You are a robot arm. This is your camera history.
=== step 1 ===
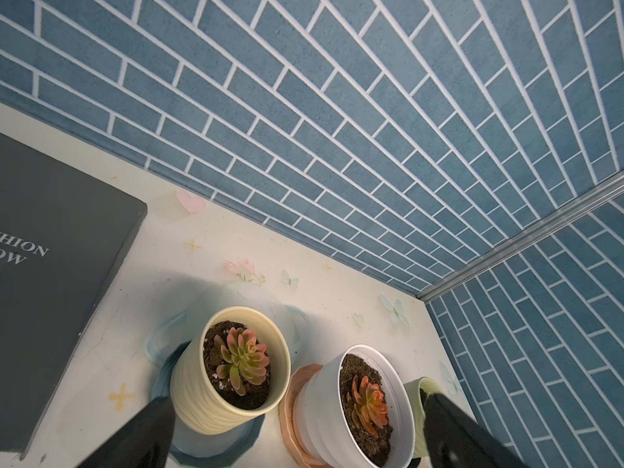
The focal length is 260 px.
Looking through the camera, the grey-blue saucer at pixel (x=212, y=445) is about 11 in away.
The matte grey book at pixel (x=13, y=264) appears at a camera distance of 9 in.
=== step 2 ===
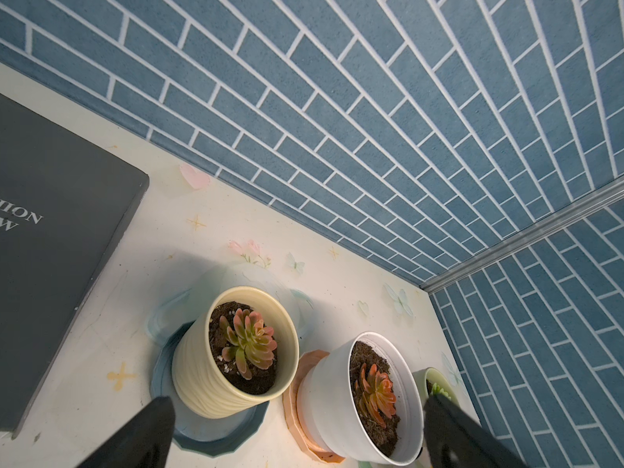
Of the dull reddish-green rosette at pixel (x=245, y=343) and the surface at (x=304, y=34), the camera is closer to the dull reddish-green rosette at pixel (x=245, y=343).
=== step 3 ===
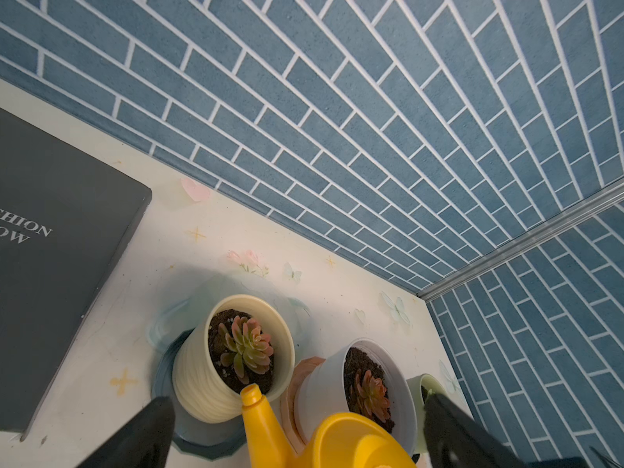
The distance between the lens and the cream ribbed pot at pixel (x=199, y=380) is 9 in.
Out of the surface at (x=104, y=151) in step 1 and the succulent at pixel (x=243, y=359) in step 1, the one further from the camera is the surface at (x=104, y=151) in step 1.
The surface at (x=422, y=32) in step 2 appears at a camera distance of 15 in.
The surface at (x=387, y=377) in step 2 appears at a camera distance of 13 in.
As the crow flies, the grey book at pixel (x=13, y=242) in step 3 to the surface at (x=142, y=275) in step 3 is 5 in.
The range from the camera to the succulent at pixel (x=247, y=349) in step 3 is 10 in.
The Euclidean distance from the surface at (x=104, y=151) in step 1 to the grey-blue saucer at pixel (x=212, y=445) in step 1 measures 17 in.
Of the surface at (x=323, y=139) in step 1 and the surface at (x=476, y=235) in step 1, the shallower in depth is the surface at (x=323, y=139) in step 1.
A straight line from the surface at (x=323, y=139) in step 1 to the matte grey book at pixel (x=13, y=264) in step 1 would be 17 in long.
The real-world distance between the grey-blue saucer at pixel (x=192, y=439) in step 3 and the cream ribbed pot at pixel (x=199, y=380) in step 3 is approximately 3 in.
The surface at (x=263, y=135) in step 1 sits 19 in from the camera.
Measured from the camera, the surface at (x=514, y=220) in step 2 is 28 in away.
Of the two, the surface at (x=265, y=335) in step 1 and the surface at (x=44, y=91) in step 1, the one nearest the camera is the surface at (x=265, y=335) in step 1.
